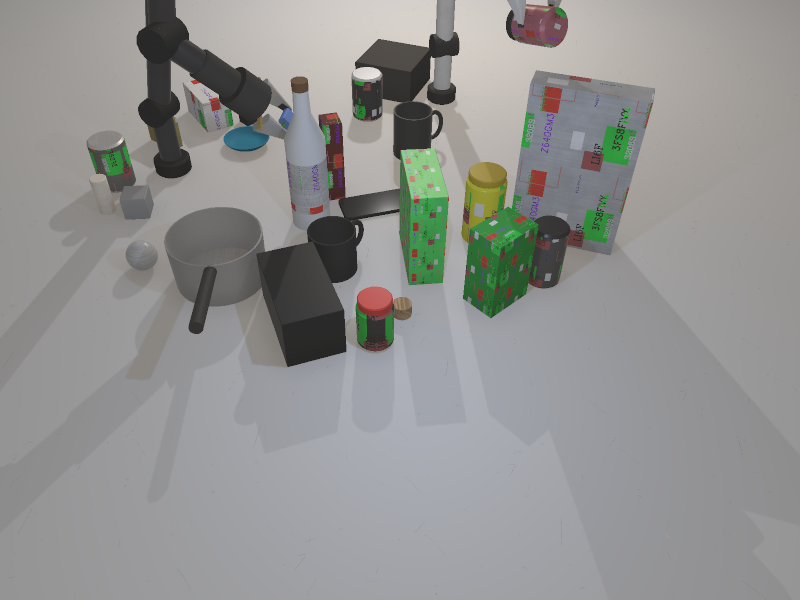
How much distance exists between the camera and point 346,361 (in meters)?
1.149

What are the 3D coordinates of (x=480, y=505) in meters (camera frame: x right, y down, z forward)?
(0.110, 0.281, 0.960)

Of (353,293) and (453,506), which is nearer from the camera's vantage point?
(453,506)

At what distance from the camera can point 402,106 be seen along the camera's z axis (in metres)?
1.580

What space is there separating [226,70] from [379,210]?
0.403m

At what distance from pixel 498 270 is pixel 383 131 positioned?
26.66 inches

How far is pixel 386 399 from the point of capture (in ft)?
3.583

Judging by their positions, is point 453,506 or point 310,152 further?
point 310,152

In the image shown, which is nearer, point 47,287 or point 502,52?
point 47,287

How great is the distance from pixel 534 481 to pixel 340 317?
0.382 metres

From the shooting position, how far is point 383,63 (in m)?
1.764

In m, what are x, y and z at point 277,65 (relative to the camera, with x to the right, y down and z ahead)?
(-0.340, -0.650, 1.946)

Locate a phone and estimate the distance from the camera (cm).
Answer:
[370, 204], 145.6 cm

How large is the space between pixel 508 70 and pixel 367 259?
89.7 cm

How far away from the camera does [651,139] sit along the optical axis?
167.9cm

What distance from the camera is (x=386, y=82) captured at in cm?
177.5

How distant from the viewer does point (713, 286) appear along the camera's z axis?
1295mm

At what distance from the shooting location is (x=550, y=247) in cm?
121.4
